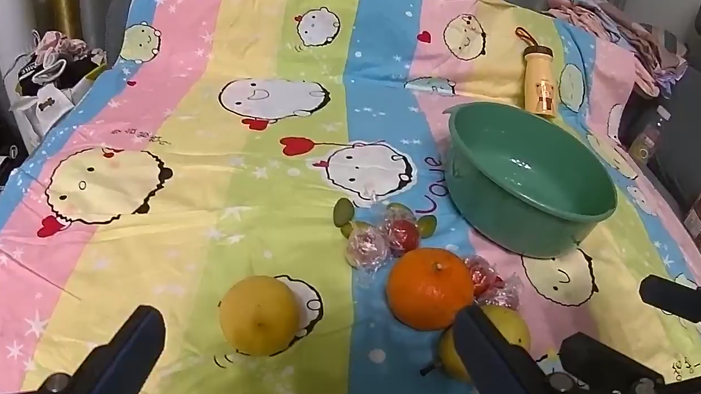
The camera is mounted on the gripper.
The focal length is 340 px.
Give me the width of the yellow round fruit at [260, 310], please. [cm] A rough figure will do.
Roughly 5 cm.

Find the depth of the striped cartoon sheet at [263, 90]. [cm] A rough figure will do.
Roughly 52 cm.

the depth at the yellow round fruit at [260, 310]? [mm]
194 mm, roughly.

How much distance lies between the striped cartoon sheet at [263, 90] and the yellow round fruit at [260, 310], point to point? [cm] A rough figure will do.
Just about 41 cm.

